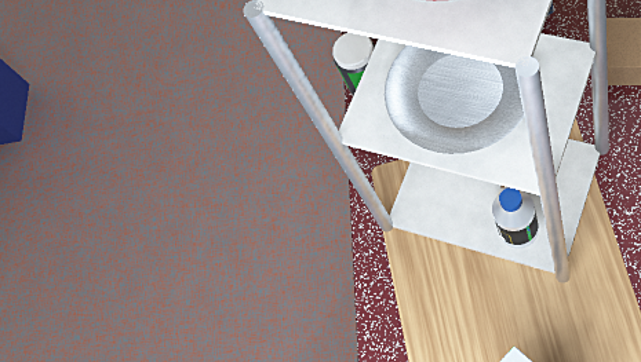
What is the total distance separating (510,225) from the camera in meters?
1.215

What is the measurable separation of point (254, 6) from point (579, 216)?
0.636 metres

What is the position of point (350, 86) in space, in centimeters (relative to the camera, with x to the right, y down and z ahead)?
(4.8, -15.1, 144.1)

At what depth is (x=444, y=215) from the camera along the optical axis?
4.405ft

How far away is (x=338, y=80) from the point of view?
257.9 cm

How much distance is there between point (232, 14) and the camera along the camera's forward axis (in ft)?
9.143

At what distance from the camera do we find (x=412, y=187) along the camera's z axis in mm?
1376

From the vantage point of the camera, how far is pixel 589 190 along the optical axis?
1299 millimetres

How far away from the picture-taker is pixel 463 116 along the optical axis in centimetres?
107.5

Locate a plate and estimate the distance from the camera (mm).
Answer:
(451, 101), 1088 mm

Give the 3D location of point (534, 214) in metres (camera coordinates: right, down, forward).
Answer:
(0.291, 0.046, 1.223)

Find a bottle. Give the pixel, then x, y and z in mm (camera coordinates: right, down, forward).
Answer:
(516,218), at (263, 51, 1208)

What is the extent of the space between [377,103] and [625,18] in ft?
1.546

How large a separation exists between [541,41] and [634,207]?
12.95 inches

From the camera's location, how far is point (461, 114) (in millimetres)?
1077
